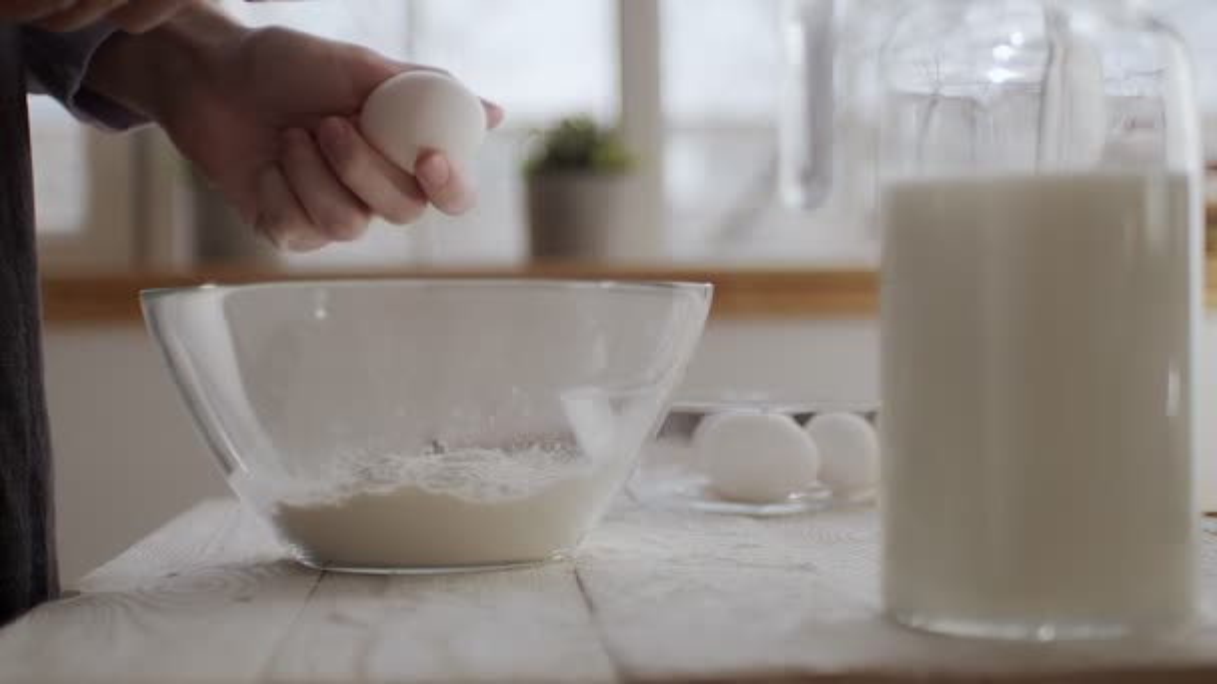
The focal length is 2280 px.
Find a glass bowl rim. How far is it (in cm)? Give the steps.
Location: (429, 283)
Opposite edges: (141, 291), (713, 287)
Size in pixels = √((713 - 141)² + (291 - 287)²) = 572 px
Actual size ≈ 23.1 cm
Depth = focal length × actual size / size in pixels = 2280 × 23.1 / 572 = 92.1 cm
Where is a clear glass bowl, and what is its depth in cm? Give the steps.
Location: (427, 409)
Opposite edges: (191, 409), (667, 401)
Size in pixels = √((667 - 191)² + (409 - 401)²) = 476 px
Actual size ≈ 19.2 cm
Depth = focal length × actual size / size in pixels = 2280 × 19.2 / 476 = 92.0 cm
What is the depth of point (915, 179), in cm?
80.4
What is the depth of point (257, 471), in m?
0.935
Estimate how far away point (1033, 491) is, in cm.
78.2
